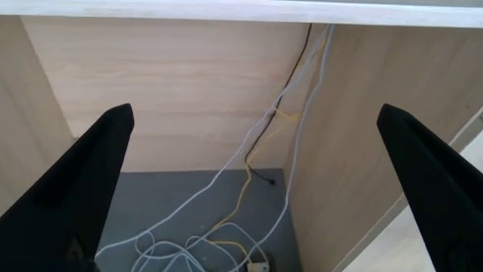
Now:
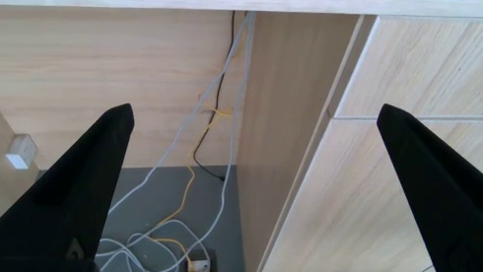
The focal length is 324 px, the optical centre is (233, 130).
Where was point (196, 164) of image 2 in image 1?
[247, 167]
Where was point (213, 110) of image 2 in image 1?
[275, 114]
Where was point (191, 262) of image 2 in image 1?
[251, 264]
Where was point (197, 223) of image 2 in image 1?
[252, 226]
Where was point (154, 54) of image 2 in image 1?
[226, 60]
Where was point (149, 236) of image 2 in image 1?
[206, 238]
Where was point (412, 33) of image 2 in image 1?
out of view
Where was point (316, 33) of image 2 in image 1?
[464, 44]
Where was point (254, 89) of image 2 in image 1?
[328, 94]
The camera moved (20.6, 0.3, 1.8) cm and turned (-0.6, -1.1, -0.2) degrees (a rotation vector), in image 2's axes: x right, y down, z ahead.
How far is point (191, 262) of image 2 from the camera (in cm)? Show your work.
Same point in image 1: (251, 264)
Lens distortion: small
Corrected for the turn = (251, 264) rotated by (0.6, 1.1, 0.2) degrees = (257, 260)
Disparity in x = 257 - 191 = 66 px
Pixels from centre = 257 - 233 = 24 px
Depth = (focal length * move right - pixels from centre * move ahead) / disparity = (324 * 20.6 - 24 * 1.8) / 66 = (6674.4 - 43.2) / 66 = 6631.2 / 66 = 100.5 cm
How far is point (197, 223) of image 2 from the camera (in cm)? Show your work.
Same point in image 1: (252, 226)
Lens distortion: small
Corrected for the turn = (252, 226) rotated by (0.6, 1.1, 0.2) degrees = (258, 223)
Disparity in x = 258 - 197 = 61 px
Pixels from centre = 258 - 233 = 25 px
Depth = (focal length * move right - pixels from centre * move ahead) / disparity = (324 * 20.6 - 25 * 1.8) / 61 = (6674.4 - 45) / 61 = 6629.4 / 61 = 108.7 cm
